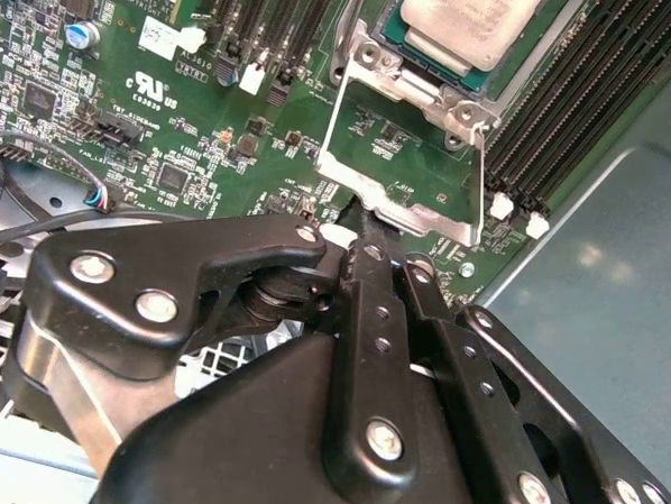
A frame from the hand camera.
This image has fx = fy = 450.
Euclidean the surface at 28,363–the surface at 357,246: 8.1 centimeters.
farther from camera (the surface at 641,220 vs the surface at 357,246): The surface at 641,220.
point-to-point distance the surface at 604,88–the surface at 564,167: 3.4 centimeters.
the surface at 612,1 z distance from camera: 16.2 centimeters.
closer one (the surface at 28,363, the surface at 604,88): The surface at 28,363.
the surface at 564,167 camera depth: 19.3 centimeters.
